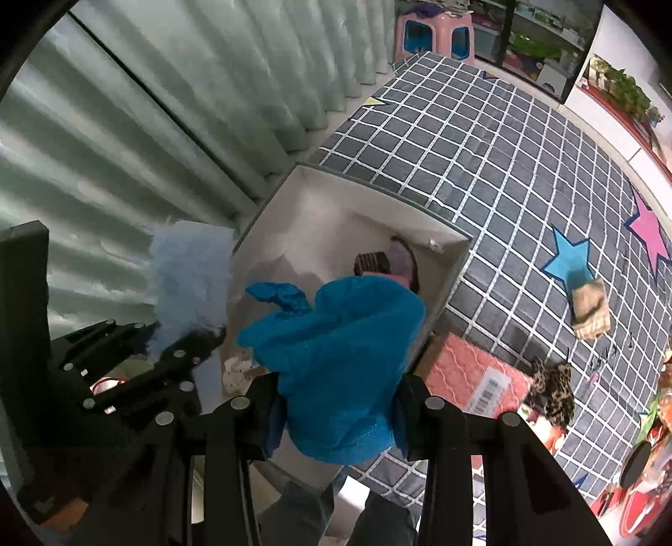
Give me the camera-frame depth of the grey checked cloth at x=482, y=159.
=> Depth: 32.1 cm.
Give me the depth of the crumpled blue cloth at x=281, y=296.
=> Depth: 28.3 cm.
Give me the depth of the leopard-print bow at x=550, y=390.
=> Depth: 19.8 cm.
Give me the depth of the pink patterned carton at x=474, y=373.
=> Depth: 14.5 cm.
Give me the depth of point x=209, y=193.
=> Depth: 80.1 cm.
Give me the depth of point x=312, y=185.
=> Depth: 29.7 cm.
